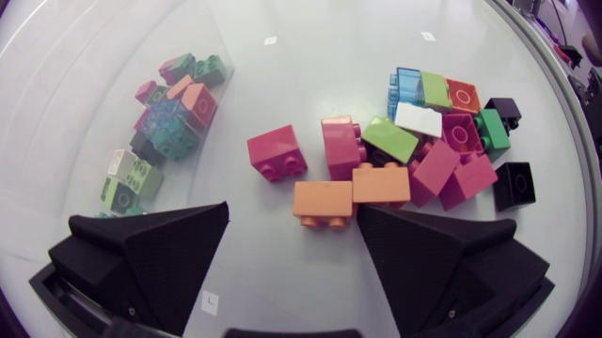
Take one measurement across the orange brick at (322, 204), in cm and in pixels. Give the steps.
Physical span ≈ 3.1 cm
Edge pixels: (293, 204), (352, 204)
Span in pixels = 352 − 293 = 59 px
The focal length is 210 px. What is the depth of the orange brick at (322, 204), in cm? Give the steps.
Depth = focal length × physical span / span in pixels = 210 × 3.1 / 59 = 11.0 cm
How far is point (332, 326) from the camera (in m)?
0.100
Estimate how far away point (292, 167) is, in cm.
13.6
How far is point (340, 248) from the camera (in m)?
0.123
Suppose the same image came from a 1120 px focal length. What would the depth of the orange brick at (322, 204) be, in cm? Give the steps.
Depth = focal length × physical span / span in pixels = 1120 × 3.1 / 59 = 58.8 cm
